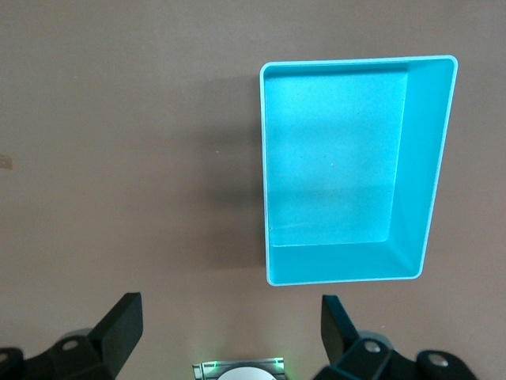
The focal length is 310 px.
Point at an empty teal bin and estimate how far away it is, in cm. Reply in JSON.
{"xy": [423, 158], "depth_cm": 44.0}
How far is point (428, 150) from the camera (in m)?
0.427
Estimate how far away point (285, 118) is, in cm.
48.2
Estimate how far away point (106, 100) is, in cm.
46.5
